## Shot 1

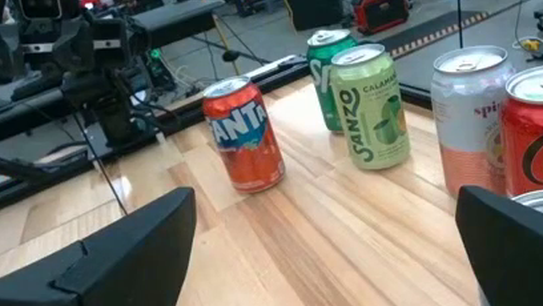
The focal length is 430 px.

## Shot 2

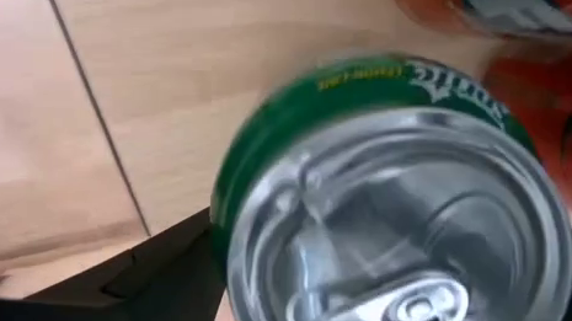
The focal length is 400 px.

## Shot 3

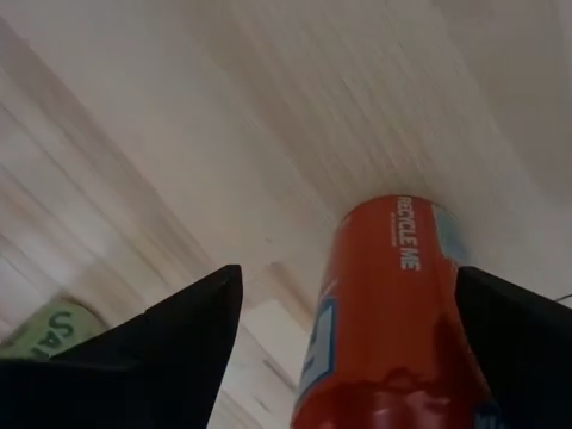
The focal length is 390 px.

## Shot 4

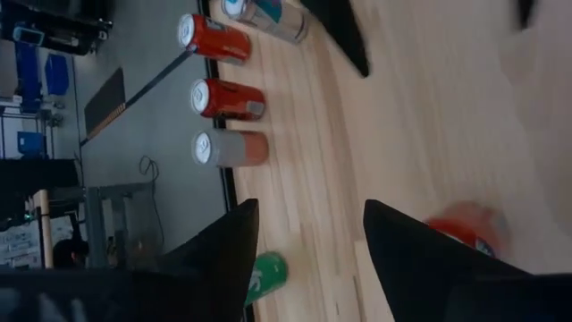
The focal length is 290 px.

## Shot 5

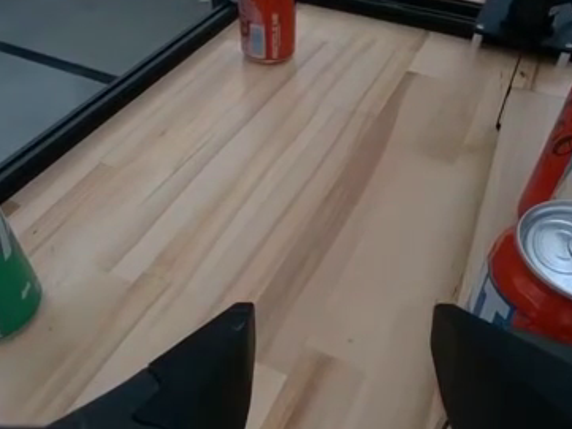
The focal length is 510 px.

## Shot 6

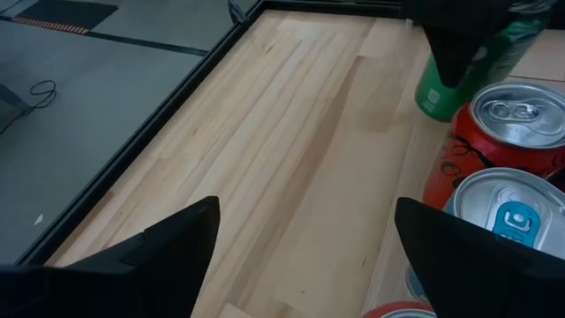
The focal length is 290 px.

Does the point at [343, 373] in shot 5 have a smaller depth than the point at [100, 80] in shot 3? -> no
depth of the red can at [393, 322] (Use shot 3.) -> 0.109m
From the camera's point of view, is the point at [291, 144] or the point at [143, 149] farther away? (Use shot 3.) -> the point at [143, 149]
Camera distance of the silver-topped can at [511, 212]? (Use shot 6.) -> 0.127m
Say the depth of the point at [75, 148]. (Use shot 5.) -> 0.506m
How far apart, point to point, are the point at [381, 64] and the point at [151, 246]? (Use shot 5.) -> 0.374m
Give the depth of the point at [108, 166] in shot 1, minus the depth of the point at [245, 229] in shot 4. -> 0.631m
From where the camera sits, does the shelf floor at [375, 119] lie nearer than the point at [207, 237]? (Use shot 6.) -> no
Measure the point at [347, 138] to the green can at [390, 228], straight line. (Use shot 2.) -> 0.017m
